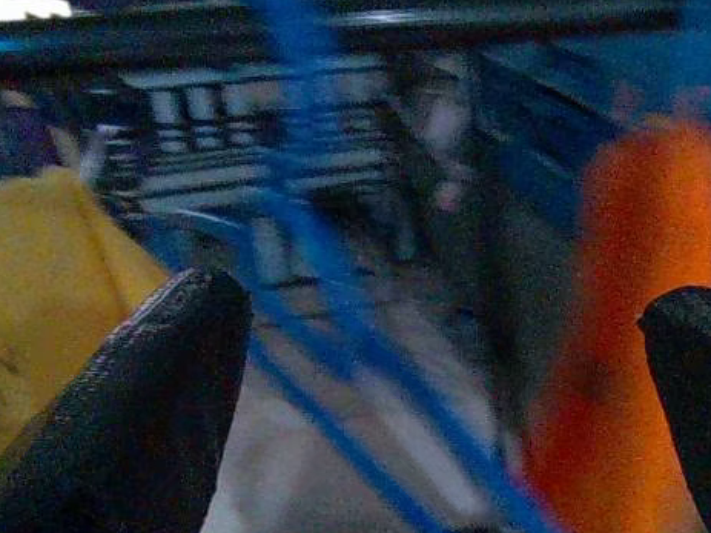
[request] Between the spot at (707, 380) and the spot at (108, 354), how far is it? In centimeters, please. Roughly is fine.
[reply] 8
[request] Tell me the distance from the camera to the spot at (165, 486). In centimeters, please. Roughly is fine.
[reply] 7
[request] What's the z-distance of the spot at (40, 432) from the camera? In centimeters, please. Roughly is fine.
[reply] 7
[request] Find the distance between the spot at (158, 383) and the spot at (691, 327). In centimeters, please. Roughly is fine.
[reply] 7
[request] How far away from the viewer does the spot at (79, 498) sit? In centimeters, please. Roughly is fine.
[reply] 6
